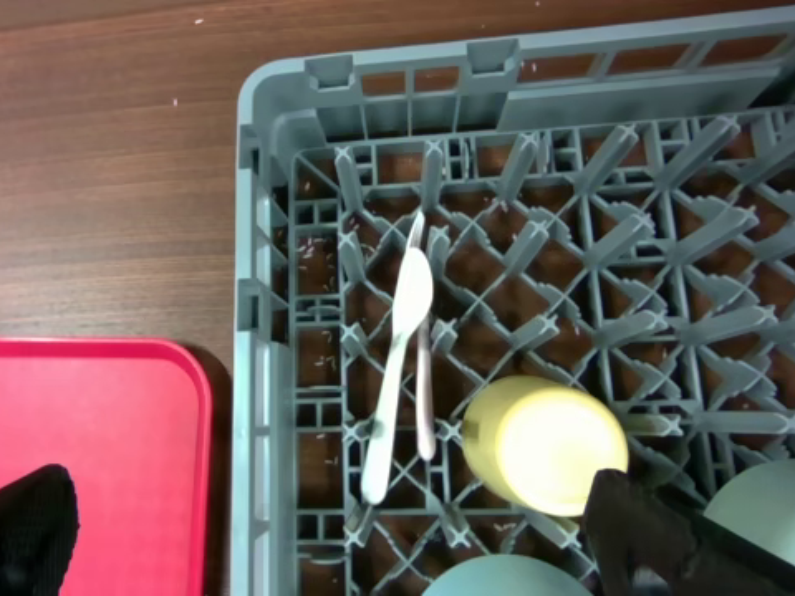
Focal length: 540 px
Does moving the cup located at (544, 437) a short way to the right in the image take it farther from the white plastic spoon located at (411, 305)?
Yes

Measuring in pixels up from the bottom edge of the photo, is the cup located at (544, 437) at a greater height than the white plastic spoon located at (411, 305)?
No

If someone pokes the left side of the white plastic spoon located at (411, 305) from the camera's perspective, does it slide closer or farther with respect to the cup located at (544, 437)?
Closer

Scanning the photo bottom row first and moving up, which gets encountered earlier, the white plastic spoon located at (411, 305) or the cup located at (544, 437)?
The cup

